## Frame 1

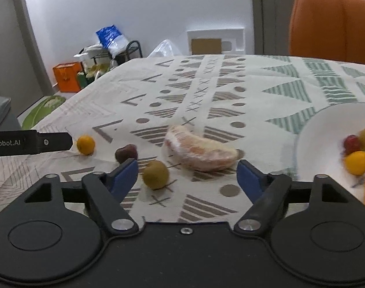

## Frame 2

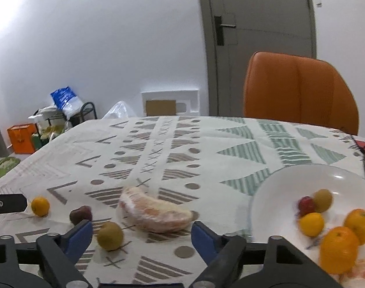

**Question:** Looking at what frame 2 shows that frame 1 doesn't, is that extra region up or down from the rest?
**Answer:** up

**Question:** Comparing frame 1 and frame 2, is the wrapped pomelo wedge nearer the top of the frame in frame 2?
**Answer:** no

